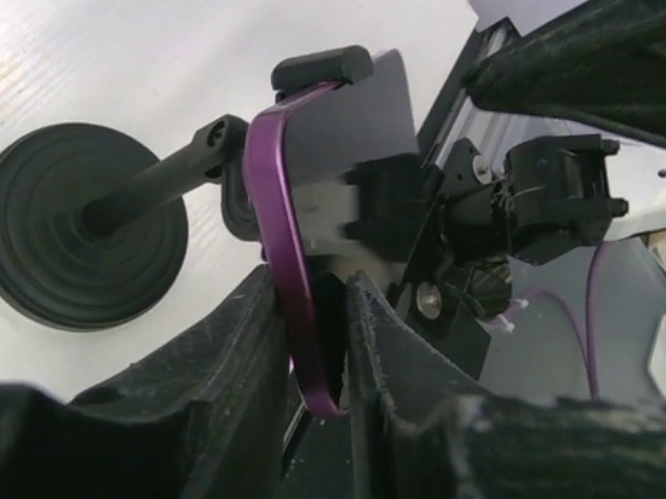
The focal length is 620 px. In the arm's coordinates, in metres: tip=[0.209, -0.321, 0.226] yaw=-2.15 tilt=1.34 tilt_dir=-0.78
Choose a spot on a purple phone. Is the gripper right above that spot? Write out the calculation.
Purple phone: at (334, 184)
Spot straight below the gripper: (38, 364)
Error right in the image ≈ -0.005 m (measured parallel to the ground, though from here the point appears right of the landing spot)
Error up in the image ≈ 0.020 m
Image right, in the arm's axes = (cos(yaw), sin(yaw)) = (cos(-2.15), sin(-2.15)) = (-0.547, -0.837)
Image up, in the arm's axes = (-sin(yaw), cos(yaw)) = (0.837, -0.547)
Move = error right · image right + error up · image up = -0.005 · (-0.547, -0.837) + 0.020 · (0.837, -0.547) = (0.019, -0.007) m
Goal = tip + move = (0.209, -0.321) + (0.019, -0.007) = (0.228, -0.328) m
Length of the move = √(0.019² + (-0.007)²) = 0.02025 m
Lined up (within 0.02 m)? 0.02025 ≥ 0.02, so no
